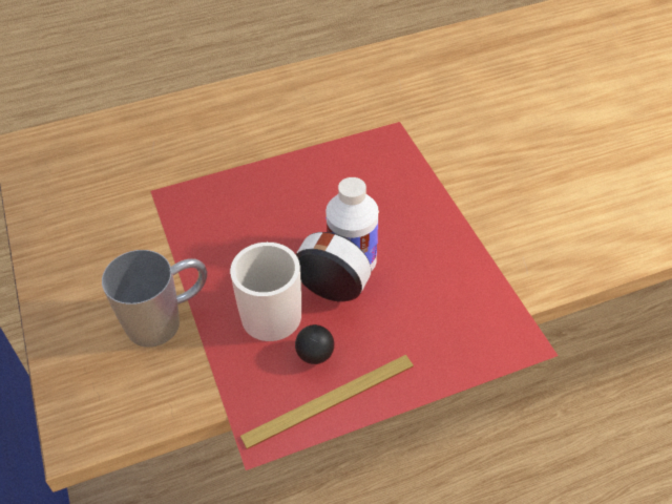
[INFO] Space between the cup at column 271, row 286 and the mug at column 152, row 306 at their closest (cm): 3.8 cm
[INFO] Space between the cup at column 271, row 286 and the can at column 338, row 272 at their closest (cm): 0.9 cm
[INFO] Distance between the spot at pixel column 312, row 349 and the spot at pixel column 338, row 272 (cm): 9.1 cm
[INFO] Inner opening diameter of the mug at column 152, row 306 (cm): 7.1 cm
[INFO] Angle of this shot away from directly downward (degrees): 40°
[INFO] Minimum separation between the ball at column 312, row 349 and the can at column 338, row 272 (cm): 5.1 cm
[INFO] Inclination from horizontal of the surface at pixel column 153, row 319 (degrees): 86°
